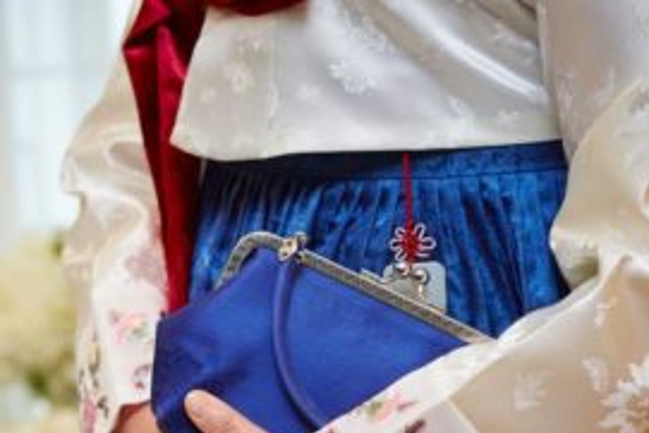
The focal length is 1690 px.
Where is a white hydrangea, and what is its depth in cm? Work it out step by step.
Position in the image: (15, 321)
Endpoints: (15, 381), (20, 245)
Size in the image = √((20 − 15)² + (381 − 245)²) = 136 px
True size ≈ 16.1 cm
Distance from the camera = focal length × true size / size in the image = 1690 × 16.1 / 136 = 200.1 cm
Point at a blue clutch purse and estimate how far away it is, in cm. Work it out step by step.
Position in the image: (290, 343)
Endpoints: (152, 386), (477, 331)
Size in the image = √((477 − 152)² + (386 − 331)²) = 330 px
True size ≈ 22.9 cm
Distance from the camera = focal length × true size / size in the image = 1690 × 22.9 / 330 = 117.3 cm
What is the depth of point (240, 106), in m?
1.238
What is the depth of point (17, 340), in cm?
197.4
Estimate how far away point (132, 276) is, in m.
1.340
